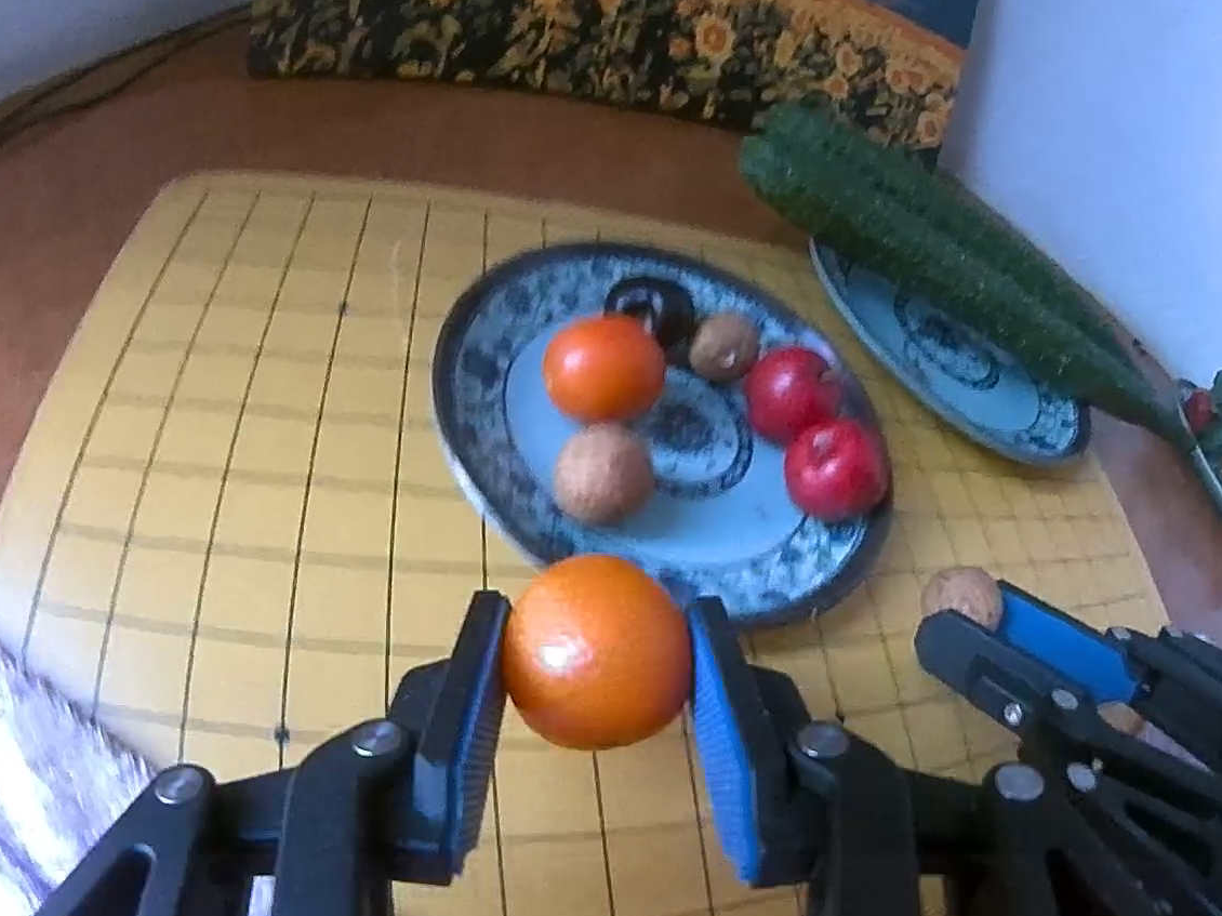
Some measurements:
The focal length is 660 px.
Would panning the wrist camera slightly left bring the yellow grid board located at (237, 531) nearer the image centre?
1: no 2: yes
=> 2
Suppose the image is mirrored top-to-bottom; is the small brown fruit located at (603, 477) then positioned lower in it than the orange located at (597, 642)?
1: yes 2: no
=> 1
Suppose a depth sensor read the small brown fruit located at (603, 477) as exactly as far away as the orange located at (597, 642), and the reading for the orange located at (597, 642) was accurate. Was the reading for the small brown fruit located at (603, 477) too low or too high?
1: too low 2: too high
=> 1
